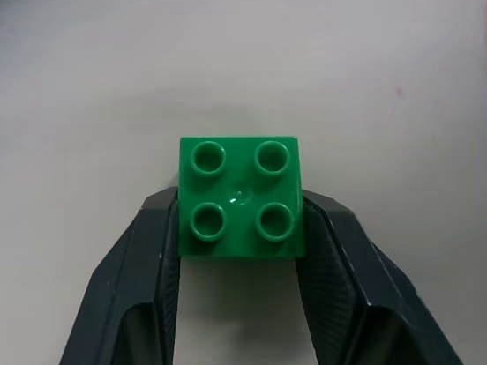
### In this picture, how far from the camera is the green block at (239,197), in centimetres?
8.8 centimetres, roughly.

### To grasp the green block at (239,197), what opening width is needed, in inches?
Around 1.2 inches, I'd say.

